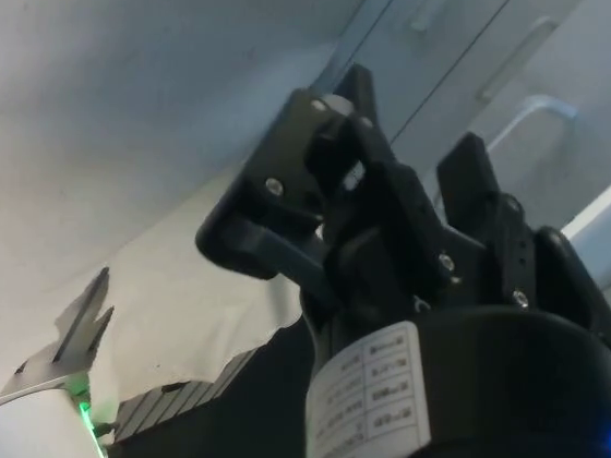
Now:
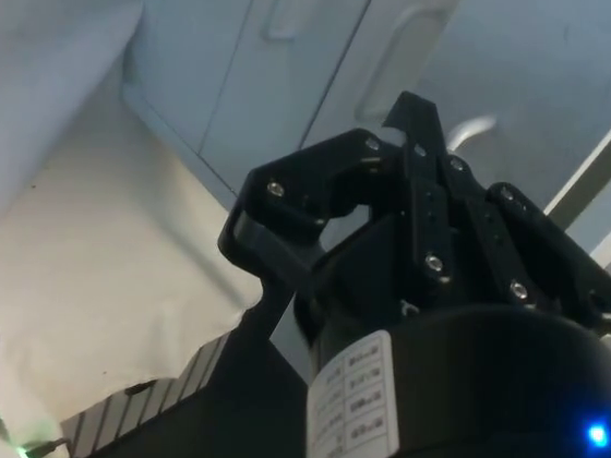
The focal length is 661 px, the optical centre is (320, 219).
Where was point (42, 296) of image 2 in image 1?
[154, 282]
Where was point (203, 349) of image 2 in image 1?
[235, 359]
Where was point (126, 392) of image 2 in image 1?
[162, 389]
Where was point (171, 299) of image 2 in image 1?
[236, 305]
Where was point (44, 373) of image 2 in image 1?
[119, 356]
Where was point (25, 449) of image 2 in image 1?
[92, 426]
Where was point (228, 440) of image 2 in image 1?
[235, 451]
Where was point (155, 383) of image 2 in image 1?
[186, 385]
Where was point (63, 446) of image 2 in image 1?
[113, 430]
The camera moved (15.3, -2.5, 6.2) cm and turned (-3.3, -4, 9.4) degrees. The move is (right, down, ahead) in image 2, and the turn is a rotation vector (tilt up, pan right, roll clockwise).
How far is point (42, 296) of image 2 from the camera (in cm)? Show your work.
In image 1: (154, 282)
Lens distortion: small
Corrected for the turn = (154, 282) rotated by (3.3, 4, -9.4) degrees = (212, 265)
Parallax in x = 212 − 42 = 170 px
Pixels from centre = 212 − 320 = -108 px
Depth = (focal length × move right − pixels from centre × move ahead) / parallax = (661 × 15.3 − (-108) × 6.2) / 170 = (10113.3 − (-669.6)) / 170 = 10782.9 / 170 = 63.4 cm
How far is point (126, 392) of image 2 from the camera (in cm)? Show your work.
In image 1: (162, 389)
Lens distortion: small
Corrected for the turn = (162, 389) rotated by (3.3, 4, -9.4) degrees = (238, 366)
Parallax in x = 238 − 126 = 112 px
Pixels from centre = 238 − 320 = -82 px
Depth = (focal length × move right − pixels from centre × move ahead) / parallax = (661 × 15.3 − (-82) × 6.2) / 112 = (10113.3 − (-508.4)) / 112 = 10621.7 / 112 = 94.8 cm
